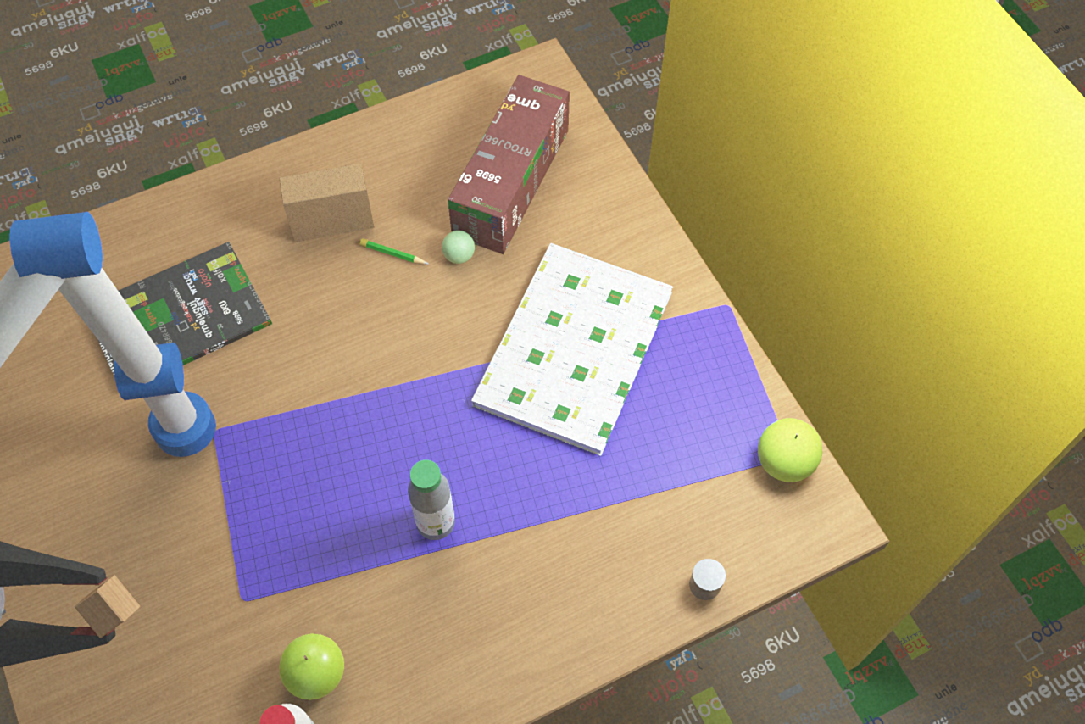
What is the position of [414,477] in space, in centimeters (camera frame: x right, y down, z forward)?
(-12.6, 11.4, 116.7)

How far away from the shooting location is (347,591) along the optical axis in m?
1.253

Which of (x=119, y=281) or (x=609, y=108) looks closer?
(x=119, y=281)

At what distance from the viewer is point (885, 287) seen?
145.6 cm

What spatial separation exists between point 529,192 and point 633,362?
10.35 inches

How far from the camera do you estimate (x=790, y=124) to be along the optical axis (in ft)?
4.958

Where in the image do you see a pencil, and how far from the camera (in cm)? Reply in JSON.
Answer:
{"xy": [391, 251], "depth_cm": 144.4}

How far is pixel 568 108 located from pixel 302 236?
1.219ft

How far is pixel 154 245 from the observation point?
4.782 ft

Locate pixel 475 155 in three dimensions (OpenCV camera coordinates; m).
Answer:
(-0.081, -0.249, 1.427)

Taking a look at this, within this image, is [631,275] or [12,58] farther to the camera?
[12,58]

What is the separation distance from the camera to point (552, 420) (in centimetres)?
132.9

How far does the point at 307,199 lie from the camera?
4.568 ft

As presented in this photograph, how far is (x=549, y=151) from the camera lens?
1.487 m

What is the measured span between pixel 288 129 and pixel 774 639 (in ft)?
5.048

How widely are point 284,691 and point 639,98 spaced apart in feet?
6.122

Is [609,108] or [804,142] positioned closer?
[804,142]

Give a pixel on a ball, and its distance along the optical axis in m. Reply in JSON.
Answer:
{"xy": [458, 247], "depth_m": 1.415}

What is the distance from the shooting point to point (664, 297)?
1.405 meters
